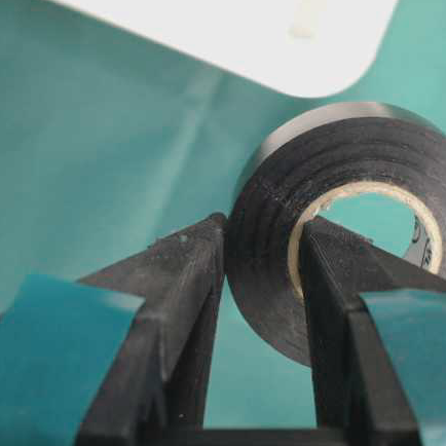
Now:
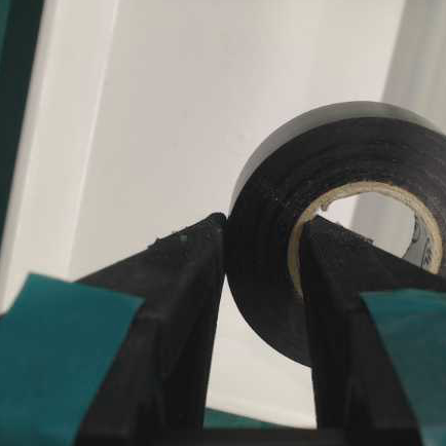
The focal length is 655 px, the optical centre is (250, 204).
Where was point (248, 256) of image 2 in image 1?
moved
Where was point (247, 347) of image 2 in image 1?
[209, 4]
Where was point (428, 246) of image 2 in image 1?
moved
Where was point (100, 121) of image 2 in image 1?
out of view
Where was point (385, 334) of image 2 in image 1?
on the gripper
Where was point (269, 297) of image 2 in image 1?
moved
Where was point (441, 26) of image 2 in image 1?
out of view
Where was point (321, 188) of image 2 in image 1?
moved
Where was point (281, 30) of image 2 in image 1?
out of view
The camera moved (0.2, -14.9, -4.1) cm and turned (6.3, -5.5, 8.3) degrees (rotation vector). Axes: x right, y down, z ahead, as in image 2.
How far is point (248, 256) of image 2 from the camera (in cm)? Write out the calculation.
In image 1: it moved, so can't triangulate
Depth ~ 15.0 cm
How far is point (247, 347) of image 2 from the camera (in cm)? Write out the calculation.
In image 1: (209, 4)
Lens distortion: small
Corrected for the turn = (209, 4) rotated by (-6.3, 5.5, -8.3) degrees = (250, 84)
Disparity in y = 84 - 347 = -263 px
Pixels from centre = 84 - 204 = -120 px
Depth = (focal length * move down - pixels from centre * move ahead) / disparity = (655 * (-14.9) - (-120) * (-4.1)) / (-263) = (-9759.5 - 492) / (-263) = -10251.5 / (-263) = 39.0 cm
